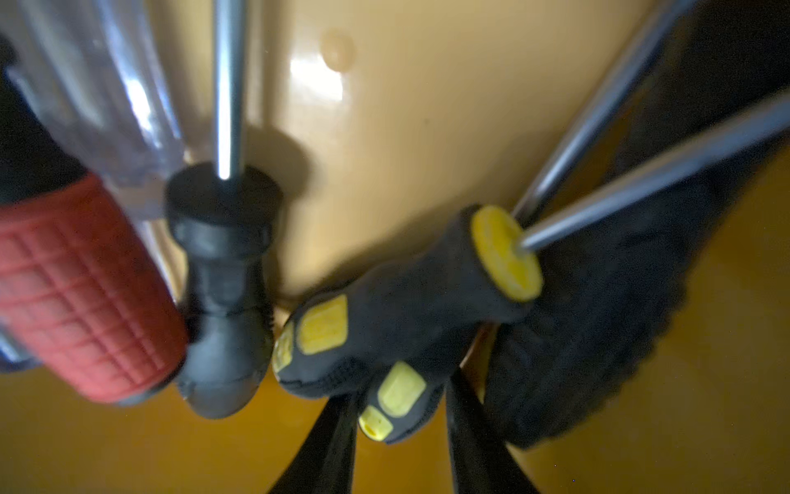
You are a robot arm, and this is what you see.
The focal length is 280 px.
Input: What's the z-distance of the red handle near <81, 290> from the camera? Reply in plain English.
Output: Somewhere near 5.2 centimeters.
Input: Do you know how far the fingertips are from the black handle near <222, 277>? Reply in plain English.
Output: Around 6.6 centimeters, I'd say.
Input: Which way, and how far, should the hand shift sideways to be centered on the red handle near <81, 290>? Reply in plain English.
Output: For the red handle near <81, 290>: 6.0 centimeters to the left.
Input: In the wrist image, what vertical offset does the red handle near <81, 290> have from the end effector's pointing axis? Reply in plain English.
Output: The red handle near <81, 290> is 5.6 centimeters up.
